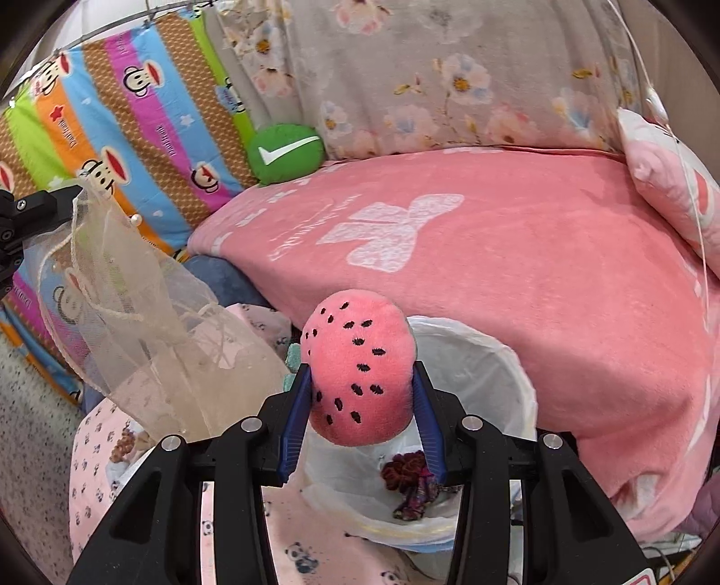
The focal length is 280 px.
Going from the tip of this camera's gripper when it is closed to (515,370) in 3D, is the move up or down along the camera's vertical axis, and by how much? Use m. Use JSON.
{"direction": "down", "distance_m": 0.033}

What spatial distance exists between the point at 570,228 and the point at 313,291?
17.74 inches

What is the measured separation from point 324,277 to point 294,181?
773mm

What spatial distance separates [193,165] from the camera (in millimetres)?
896

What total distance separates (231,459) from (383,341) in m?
0.074

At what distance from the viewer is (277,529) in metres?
0.203

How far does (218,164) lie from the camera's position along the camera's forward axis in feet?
3.257

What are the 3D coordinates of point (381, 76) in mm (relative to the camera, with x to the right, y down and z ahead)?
(65, -755, 705)

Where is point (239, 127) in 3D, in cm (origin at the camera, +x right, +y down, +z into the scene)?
(-56.6, -80.8, 101.1)

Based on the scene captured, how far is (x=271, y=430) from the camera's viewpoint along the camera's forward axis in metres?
0.077

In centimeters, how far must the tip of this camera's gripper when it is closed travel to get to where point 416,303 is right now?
23.3

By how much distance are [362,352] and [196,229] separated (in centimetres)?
118.4

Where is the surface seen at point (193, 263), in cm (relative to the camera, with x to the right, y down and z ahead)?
(-64.1, -15.2, 92.0)

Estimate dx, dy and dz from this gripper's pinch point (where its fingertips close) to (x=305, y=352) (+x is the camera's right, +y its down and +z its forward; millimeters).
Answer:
(-27, -14, -3)

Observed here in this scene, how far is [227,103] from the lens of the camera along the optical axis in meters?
0.909

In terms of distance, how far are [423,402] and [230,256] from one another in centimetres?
78.0

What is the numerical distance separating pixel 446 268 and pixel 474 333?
4.26 inches

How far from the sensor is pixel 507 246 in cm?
36.2

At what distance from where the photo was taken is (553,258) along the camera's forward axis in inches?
12.31

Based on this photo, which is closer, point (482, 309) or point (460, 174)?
point (482, 309)

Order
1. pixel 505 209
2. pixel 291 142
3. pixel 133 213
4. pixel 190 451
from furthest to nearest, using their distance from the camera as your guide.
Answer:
1. pixel 291 142
2. pixel 133 213
3. pixel 505 209
4. pixel 190 451

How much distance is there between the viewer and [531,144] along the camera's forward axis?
2.032ft

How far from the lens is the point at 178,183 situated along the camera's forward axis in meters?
0.868

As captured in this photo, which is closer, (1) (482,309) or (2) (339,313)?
(2) (339,313)

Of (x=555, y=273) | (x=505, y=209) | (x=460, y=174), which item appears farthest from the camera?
(x=460, y=174)

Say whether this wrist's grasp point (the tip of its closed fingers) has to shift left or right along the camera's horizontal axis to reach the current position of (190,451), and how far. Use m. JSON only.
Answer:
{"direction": "left", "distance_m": 0.055}

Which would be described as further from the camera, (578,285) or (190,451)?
(578,285)
